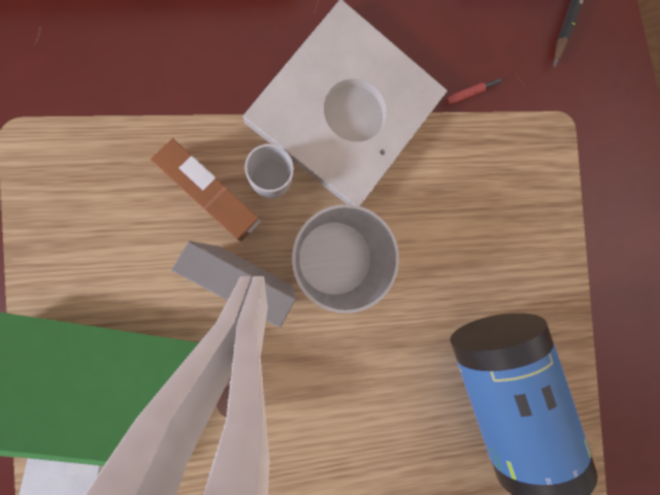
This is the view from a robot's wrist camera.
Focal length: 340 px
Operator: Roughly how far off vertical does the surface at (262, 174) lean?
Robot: About 90°
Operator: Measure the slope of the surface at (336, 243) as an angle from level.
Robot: About 0°
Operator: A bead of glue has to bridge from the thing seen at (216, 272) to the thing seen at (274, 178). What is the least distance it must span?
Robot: About 50 mm
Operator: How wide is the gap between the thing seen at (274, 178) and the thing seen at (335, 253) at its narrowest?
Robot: About 29 mm
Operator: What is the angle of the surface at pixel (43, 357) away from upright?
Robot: About 53°
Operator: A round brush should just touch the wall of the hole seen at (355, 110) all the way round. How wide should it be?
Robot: About 51 mm
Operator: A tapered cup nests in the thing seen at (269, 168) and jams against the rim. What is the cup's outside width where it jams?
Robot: About 31 mm
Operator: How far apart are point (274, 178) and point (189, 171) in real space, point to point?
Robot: About 64 mm
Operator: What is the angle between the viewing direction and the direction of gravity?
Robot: About 8°
